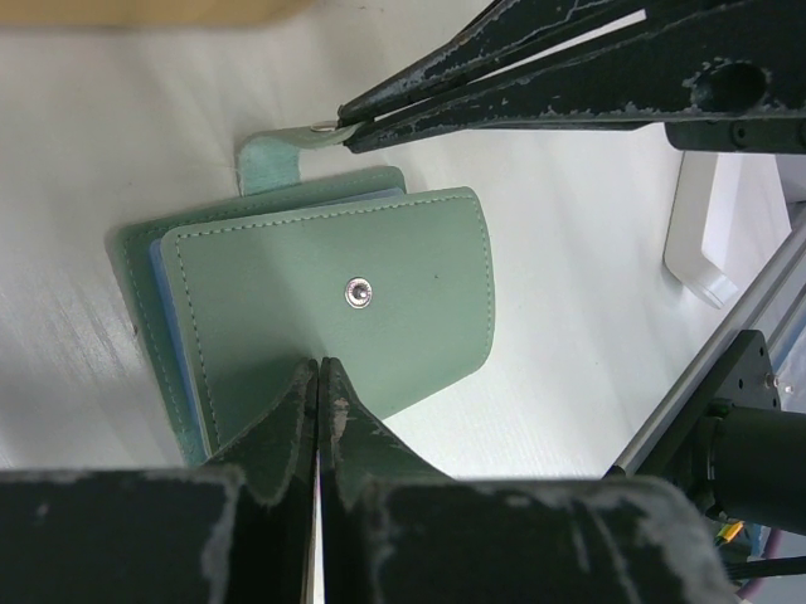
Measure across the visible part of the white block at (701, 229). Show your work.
Real size ≈ 3.4 cm
Edges: (669, 228), (731, 230)
Size in pixels = √((731 − 669)² + (230 − 228)²) = 62 px
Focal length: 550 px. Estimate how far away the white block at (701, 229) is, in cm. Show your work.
Depth = focal length × real size ÷ size in pixels = 550 × 3.4 ÷ 62 = 30.2 cm
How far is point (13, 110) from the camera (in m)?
0.13
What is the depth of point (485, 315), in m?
0.18
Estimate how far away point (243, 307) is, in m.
0.14
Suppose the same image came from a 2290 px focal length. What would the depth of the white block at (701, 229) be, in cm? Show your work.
Depth = focal length × real size ÷ size in pixels = 2290 × 3.4 ÷ 62 = 125.6 cm
